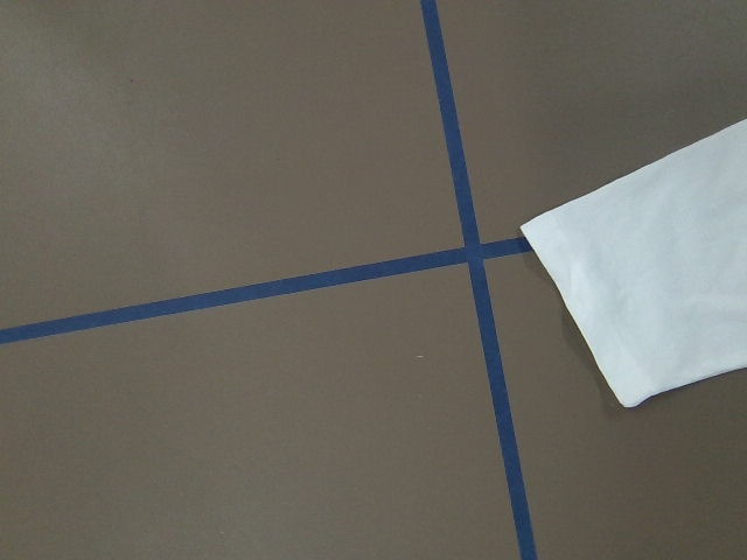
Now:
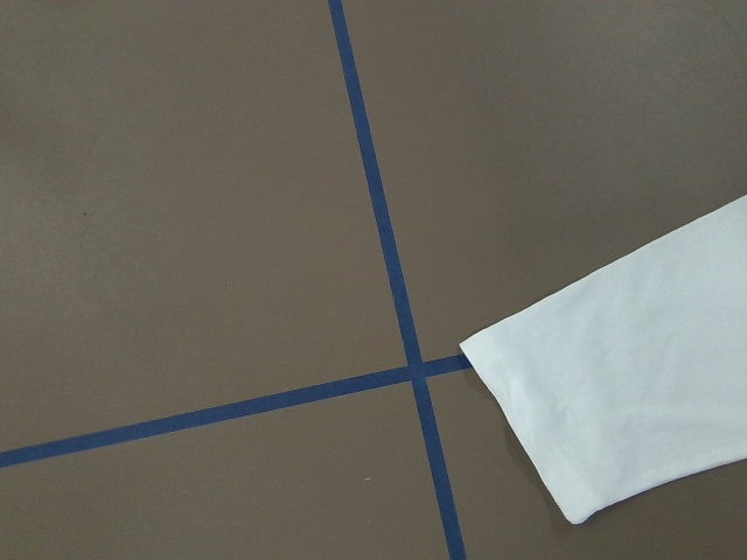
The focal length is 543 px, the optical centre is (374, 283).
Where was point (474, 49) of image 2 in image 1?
out of view
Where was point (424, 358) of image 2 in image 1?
[482, 240]
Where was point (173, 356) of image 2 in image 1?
[226, 230]
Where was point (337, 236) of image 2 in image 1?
[395, 109]
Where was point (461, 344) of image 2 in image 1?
[522, 227]
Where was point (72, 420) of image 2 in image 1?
[129, 290]
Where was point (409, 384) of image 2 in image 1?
[465, 265]
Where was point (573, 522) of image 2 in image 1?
[626, 405]
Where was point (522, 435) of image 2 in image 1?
[580, 320]
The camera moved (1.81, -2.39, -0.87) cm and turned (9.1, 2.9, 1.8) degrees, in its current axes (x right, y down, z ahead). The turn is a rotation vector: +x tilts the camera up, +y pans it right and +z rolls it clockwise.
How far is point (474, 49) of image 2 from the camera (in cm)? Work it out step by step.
Match in image 1: out of view, so can't triangulate
Depth ~ 40.2 cm
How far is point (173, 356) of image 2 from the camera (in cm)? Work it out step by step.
Match in image 1: (226, 230)
Lens distortion: small
Corrected for the turn = (226, 230) rotated by (-9.1, -2.9, -1.8) degrees = (196, 321)
Shift in y = 321 - 356 = -35 px
Pixels from centre = 321 - 283 = 38 px
Depth = (focal length * move down - pixels from centre * move ahead) / shift = (543 * (-2.39) - 38 * (-0.87)) / (-35) = (-1297.77 - (-33.06)) / (-35) = -1264.71 / (-35) = 36.1 cm
